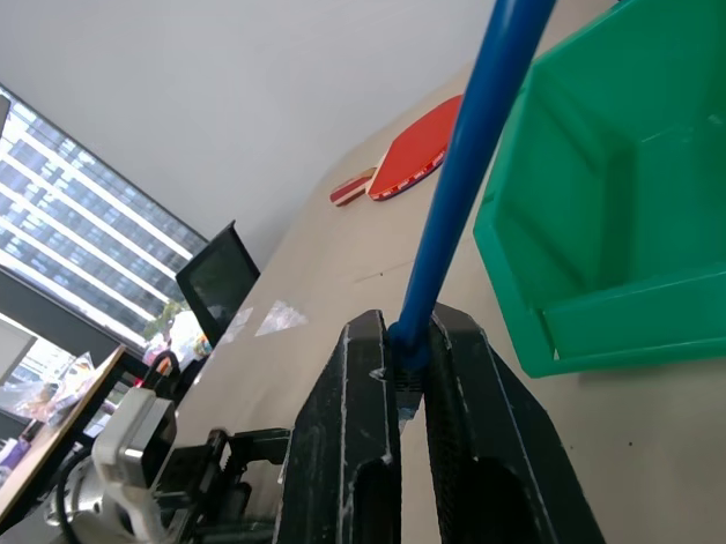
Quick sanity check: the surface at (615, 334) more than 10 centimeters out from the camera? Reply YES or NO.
YES

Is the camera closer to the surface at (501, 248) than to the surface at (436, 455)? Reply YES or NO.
NO

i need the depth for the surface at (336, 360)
7.4 centimeters

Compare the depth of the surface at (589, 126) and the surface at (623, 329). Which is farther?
The surface at (589, 126)

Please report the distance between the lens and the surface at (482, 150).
6.0 centimeters

